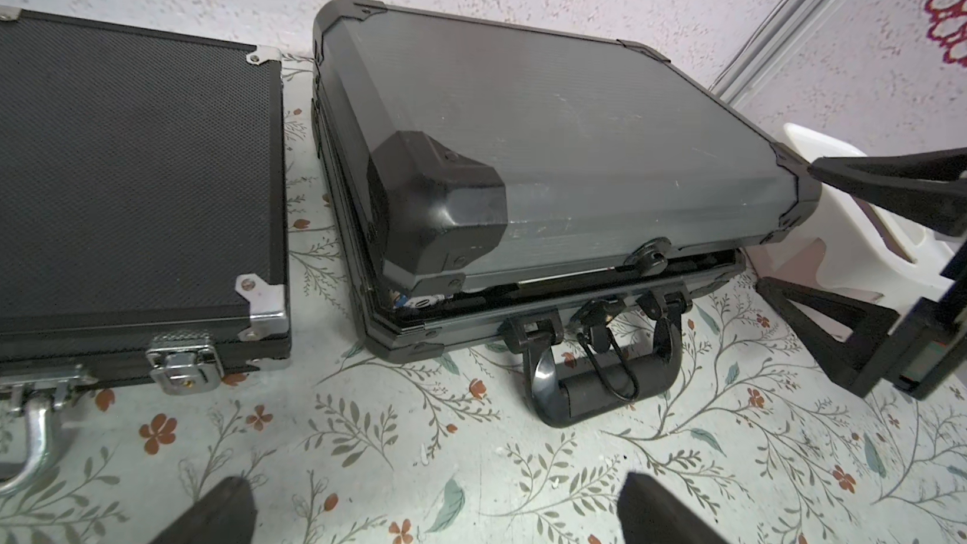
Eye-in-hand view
Question: For alignment with the flat black case at (x=92, y=166), what lateral step should the arm take?
1. 17 cm to the right
2. 17 cm to the left
Answer: 2

Question: I need the approach-axis distance from the fingertips to the thicker grey case at (x=552, y=123).
1. 9 cm
2. 16 cm
Answer: 2

Question: Going 6 cm along the direction the fingers point: short of the flat black case at (x=92, y=166) still?
1. Yes
2. No
Answer: 1

Question: If I wanted my jaws lined up with the thicker grey case at (x=552, y=123), how far would I slide sideways?
1. 5 cm to the left
2. 5 cm to the right
Answer: 2

